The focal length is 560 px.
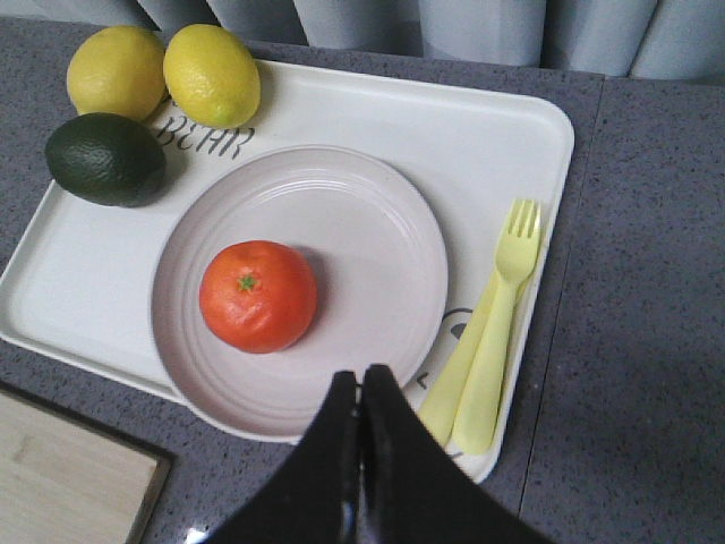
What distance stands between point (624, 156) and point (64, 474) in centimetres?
41.5

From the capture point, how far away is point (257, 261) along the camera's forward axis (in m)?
0.328

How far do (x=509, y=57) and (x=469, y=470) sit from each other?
0.938 ft

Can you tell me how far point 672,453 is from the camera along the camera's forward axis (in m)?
0.304

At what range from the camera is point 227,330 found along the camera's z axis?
32.8 cm

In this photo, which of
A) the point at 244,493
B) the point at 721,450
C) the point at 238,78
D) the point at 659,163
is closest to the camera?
the point at 721,450

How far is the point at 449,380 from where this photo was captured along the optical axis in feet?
1.088

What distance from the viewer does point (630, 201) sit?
360 millimetres

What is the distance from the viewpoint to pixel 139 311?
1.320ft

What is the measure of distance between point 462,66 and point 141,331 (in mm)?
304

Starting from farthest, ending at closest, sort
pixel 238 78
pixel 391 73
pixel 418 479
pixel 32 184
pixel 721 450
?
pixel 32 184
pixel 391 73
pixel 238 78
pixel 721 450
pixel 418 479

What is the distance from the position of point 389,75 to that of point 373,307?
18.5 centimetres

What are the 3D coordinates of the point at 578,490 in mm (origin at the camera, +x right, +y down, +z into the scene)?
(120, 126, 307)

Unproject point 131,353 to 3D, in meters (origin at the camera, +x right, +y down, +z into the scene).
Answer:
(-0.158, 0.065, 0.390)

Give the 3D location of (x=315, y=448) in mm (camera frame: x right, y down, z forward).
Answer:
(-6, 28, 82)

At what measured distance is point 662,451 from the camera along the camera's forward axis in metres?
0.306

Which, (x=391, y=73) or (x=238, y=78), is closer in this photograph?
(x=238, y=78)

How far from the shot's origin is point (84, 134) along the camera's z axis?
0.387m

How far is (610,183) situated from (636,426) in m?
0.153

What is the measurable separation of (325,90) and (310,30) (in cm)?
5.3

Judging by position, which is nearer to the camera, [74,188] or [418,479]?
[418,479]

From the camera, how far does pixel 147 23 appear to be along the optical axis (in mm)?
508
